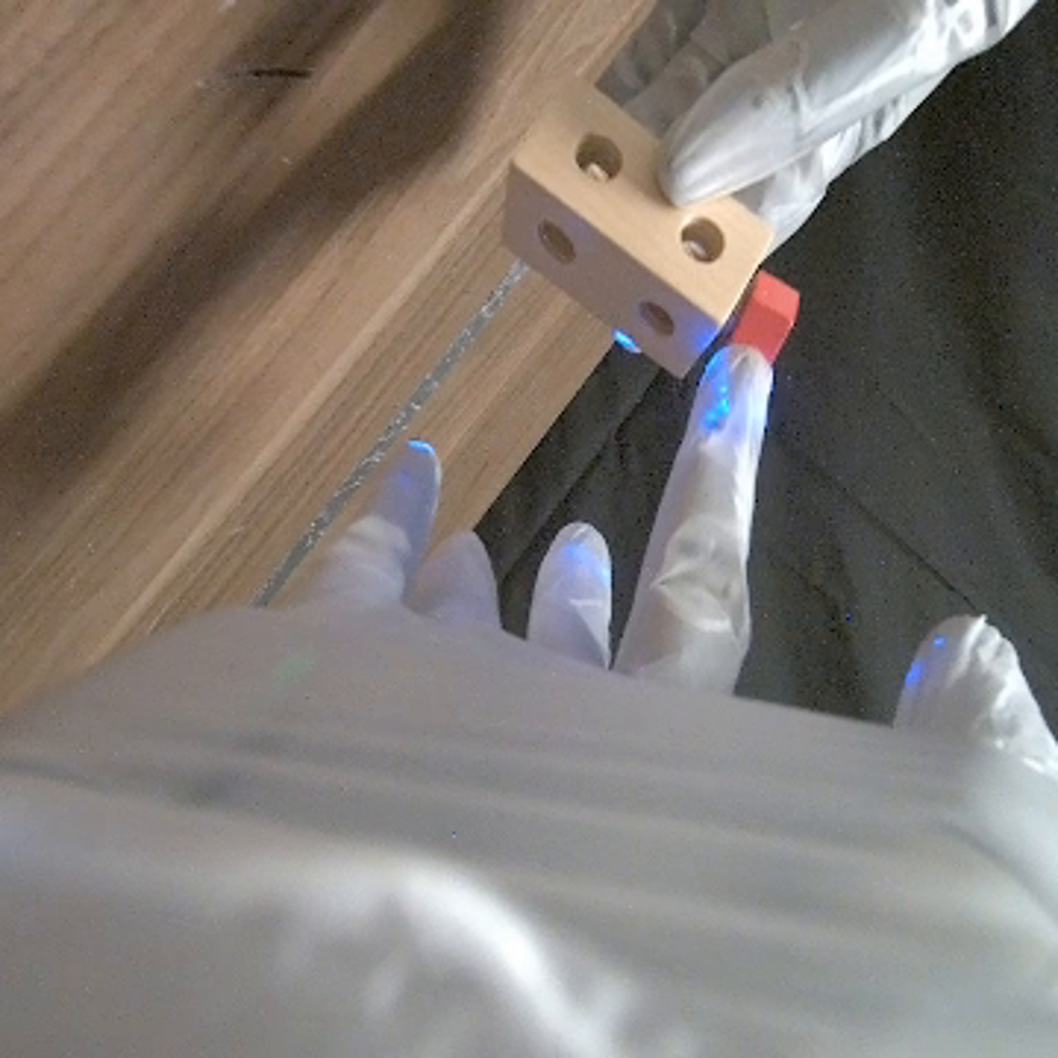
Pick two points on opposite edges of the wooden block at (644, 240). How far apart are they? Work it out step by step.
True size ≈ 5.3 cm
Edges: (521, 145), (733, 309)
Size in pixels = √((733 − 521)² + (309 − 145)²) = 268 px
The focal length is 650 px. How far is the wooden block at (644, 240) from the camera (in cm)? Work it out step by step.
Depth = focal length × true size ÷ size in pixels = 650 × 5.3 ÷ 268 = 12.9 cm
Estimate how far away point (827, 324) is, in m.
0.68
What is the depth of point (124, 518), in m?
0.24
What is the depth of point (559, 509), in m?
0.64
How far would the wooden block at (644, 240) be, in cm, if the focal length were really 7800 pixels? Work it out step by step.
Depth = focal length × true size ÷ size in pixels = 7800 × 5.3 ÷ 268 = 154.3 cm
